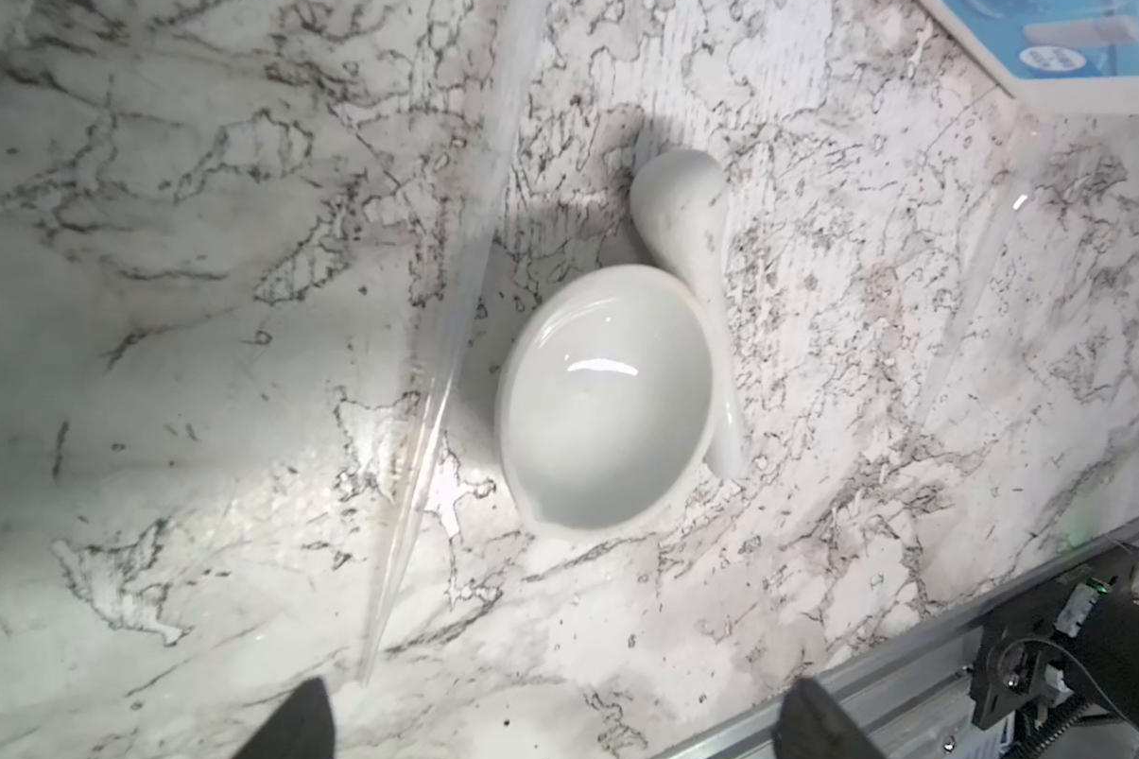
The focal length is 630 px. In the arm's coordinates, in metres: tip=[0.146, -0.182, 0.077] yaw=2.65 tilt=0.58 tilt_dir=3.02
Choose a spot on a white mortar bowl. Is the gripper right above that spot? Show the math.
White mortar bowl: pixel (604, 404)
Spot straight below the gripper: (388, 509)
Offset right in the image ≈ 0.054 m
Offset up in the image ≈ 0.019 m
Image right, in the arm's axes = (cos(yaw), sin(yaw)) = (cos(2.65), sin(2.65)) = (-0.882, 0.472)
Image up, in the arm's axes = (-sin(yaw), cos(yaw)) = (-0.472, -0.882)
Move = offset right · image right + offset up · image up = 0.054 · (-0.882, 0.472) + 0.019 · (-0.472, -0.882) = (-0.057, 0.009) m
Target = tip + move = (0.146, -0.182) + (-0.057, 0.009) = (0.089, -0.173) m
Length of the move = √((-0.057)² + 0.009²) = 0.058 m
Lined up (within 0.02 m)? 0.058 ≥ 0.02, so no
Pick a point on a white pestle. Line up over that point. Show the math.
White pestle: pixel (684, 216)
Spot straight below the gripper: (388, 509)
Offset right in the image ≈ 0.070 m
Offset up in the image ≈ 0.064 m
Image right, in the arm's axes = (cos(yaw), sin(yaw)) = (cos(2.65), sin(2.65)) = (-0.882, 0.472)
Image up, in the arm's axes = (-sin(yaw), cos(yaw)) = (-0.472, -0.882)
Move = offset right · image right + offset up · image up = 0.070 · (-0.882, 0.472) + 0.064 · (-0.472, -0.882) = (-0.092, -0.023) m
Target = tip + move = (0.146, -0.182) + (-0.092, -0.023) = (0.054, -0.205) m
Length of the move = √((-0.092)² + (-0.023)²) = 0.095 m
Lined up before moving (within 0.02 m)? 0.095 ≥ 0.02, so no
